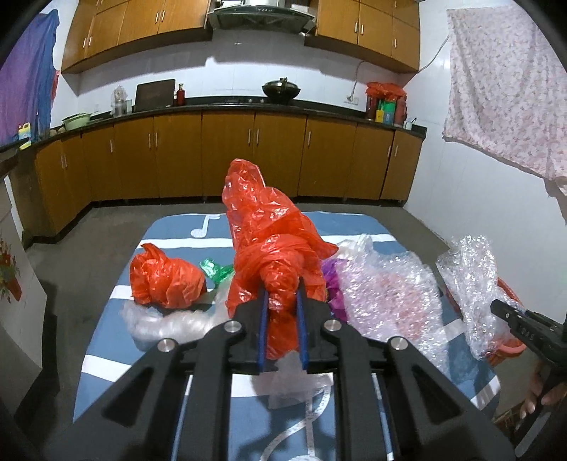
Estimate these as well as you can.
- Estimate the true distance between the surface at [447, 338] and the surface at [408, 79].
- 248 cm
- Which one is farther, camera-wise: the surface at [198, 61] or the surface at [447, 338]?
- the surface at [198, 61]
- The surface at [408, 79] nearer to the lens than the surface at [142, 161]? (Y/N)
- N
- Does the surface at [119, 103] lie farther from the camera than the surface at [274, 231]? (Y/N)
- Y
- How far does the surface at [286, 68] lie from the point of view of this shot?
- 163 cm
- Taking depth into account, what's the distance between the surface at [119, 103] and the surface at [198, 61]?
- 82 cm
